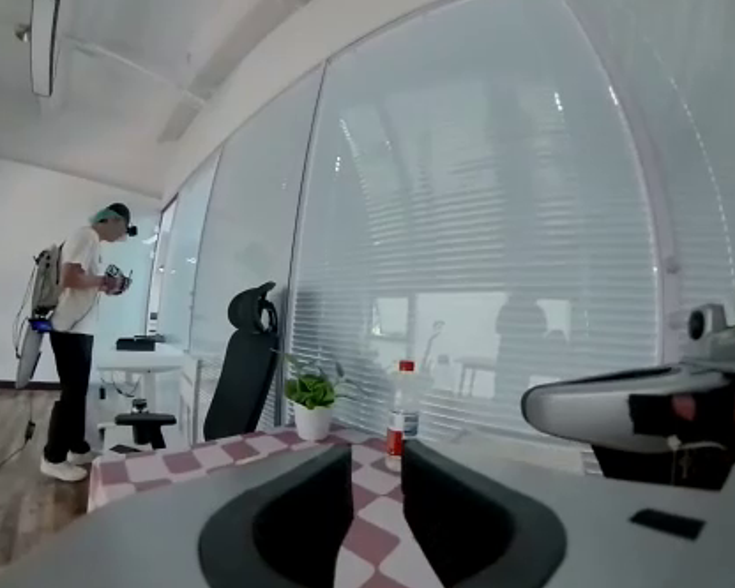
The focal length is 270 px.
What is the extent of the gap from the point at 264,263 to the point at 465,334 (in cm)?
89.7

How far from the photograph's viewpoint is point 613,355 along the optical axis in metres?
0.405

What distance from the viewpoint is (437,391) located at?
2.052ft

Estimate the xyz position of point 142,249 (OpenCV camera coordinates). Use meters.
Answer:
(-2.814, -0.603, 2.775)

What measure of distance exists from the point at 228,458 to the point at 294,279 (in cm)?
67.4

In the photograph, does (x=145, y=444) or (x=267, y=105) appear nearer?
(x=145, y=444)

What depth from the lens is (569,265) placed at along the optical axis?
0.487 metres

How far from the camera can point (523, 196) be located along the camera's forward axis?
1.849 feet

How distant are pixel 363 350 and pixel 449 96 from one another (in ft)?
2.750

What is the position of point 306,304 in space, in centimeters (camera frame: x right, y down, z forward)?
(-22.2, 3.7, 95.3)

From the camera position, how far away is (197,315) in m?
1.560

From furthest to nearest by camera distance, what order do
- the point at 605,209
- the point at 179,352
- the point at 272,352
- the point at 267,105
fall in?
the point at 179,352 > the point at 267,105 > the point at 272,352 > the point at 605,209

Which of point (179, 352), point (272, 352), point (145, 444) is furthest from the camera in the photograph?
point (179, 352)

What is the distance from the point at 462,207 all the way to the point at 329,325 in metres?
0.542

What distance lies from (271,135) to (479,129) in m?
1.150

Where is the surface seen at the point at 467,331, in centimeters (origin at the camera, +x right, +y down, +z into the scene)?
(23.9, 8.7, 60.5)

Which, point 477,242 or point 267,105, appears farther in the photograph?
point 267,105

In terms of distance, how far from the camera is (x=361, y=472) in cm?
46.1

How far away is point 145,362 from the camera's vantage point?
4.113ft

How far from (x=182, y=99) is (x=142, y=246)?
1.820 metres

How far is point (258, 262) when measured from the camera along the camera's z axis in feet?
3.809

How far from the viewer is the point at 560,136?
1.699 feet

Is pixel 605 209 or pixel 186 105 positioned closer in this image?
pixel 605 209
